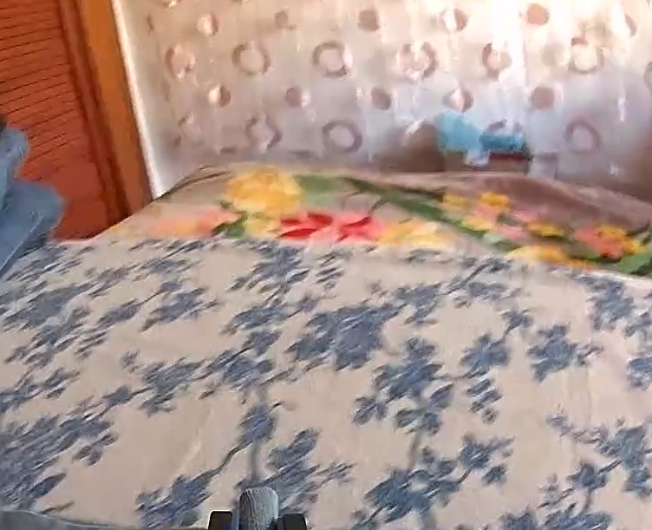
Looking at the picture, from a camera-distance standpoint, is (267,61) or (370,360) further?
(267,61)

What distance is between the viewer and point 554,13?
5.561 feet

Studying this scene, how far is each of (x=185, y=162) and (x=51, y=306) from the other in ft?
6.935

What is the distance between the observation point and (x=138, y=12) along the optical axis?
81.72 inches

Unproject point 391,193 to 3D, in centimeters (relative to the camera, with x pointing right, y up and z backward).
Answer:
(15.9, 17.5, -129.8)

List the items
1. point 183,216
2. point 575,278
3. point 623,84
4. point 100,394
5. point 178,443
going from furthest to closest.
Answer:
point 623,84
point 183,216
point 575,278
point 100,394
point 178,443

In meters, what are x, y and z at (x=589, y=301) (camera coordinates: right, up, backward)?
(0.169, -0.014, -0.318)

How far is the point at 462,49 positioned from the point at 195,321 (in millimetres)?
1861

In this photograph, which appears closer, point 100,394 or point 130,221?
point 100,394

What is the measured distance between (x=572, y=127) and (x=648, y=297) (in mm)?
1764

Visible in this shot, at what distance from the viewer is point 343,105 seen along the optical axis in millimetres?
2071

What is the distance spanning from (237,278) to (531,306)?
19.4cm

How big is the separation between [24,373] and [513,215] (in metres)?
1.099

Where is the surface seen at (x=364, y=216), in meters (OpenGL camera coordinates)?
(0.087, 0.110, -1.207)

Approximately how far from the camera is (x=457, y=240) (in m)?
1.070

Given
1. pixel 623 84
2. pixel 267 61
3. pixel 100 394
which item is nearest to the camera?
pixel 100 394

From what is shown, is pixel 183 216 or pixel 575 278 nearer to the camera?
pixel 575 278

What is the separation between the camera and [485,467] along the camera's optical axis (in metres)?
0.205

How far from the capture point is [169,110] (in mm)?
2269

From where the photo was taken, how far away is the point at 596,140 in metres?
1.817

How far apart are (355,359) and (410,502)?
0.095 meters

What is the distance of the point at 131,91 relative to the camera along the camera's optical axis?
224.3cm

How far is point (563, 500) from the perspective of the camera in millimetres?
185
